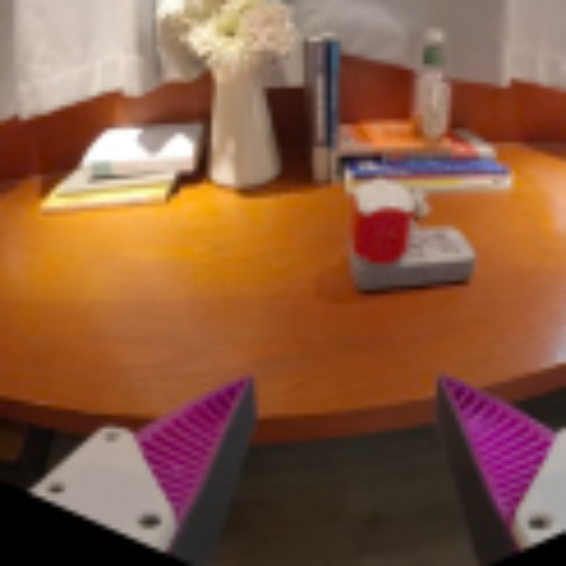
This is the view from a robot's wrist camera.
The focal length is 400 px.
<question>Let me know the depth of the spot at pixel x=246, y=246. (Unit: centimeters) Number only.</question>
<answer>53.2</answer>
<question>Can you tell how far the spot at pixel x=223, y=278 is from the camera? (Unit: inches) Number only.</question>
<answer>18.9</answer>
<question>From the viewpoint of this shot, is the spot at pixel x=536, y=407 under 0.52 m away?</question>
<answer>nope</answer>
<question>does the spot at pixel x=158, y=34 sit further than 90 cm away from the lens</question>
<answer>nope</answer>
